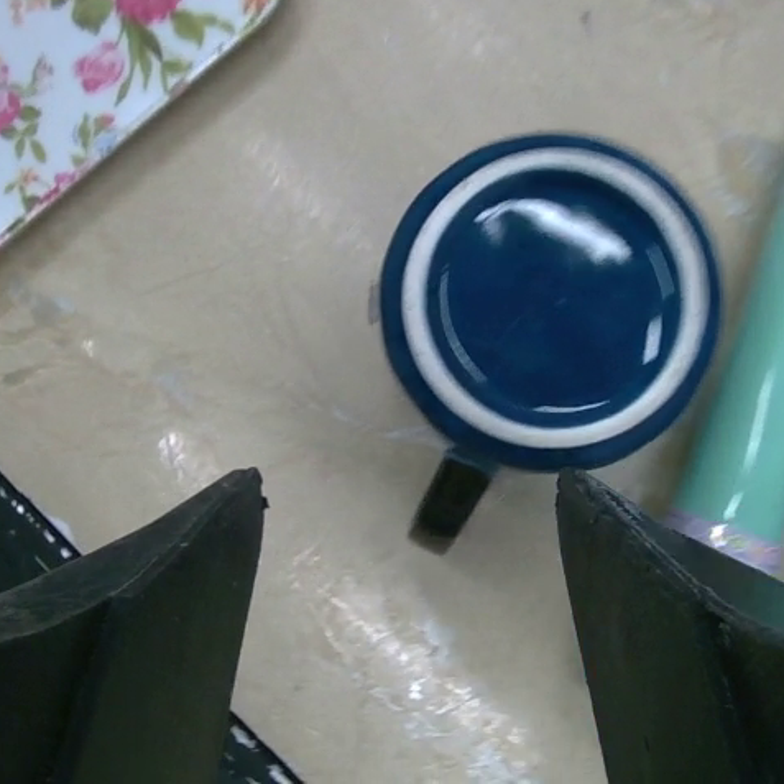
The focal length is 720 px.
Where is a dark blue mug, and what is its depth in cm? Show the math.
Pixel: (551, 275)
Edges: (388, 355), (719, 303)
Size in pixels = sqrt((719 - 388)^2 + (355 - 303)^2) = 335 px
Actual size ≈ 7.8 cm
Distance from the camera = focal length * actual size / size in pixels = 720 * 7.8 / 335 = 16.8 cm
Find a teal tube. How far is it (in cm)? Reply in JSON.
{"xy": [740, 487], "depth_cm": 21.1}
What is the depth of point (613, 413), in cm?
16.5
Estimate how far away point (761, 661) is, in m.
0.064
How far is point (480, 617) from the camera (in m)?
0.251
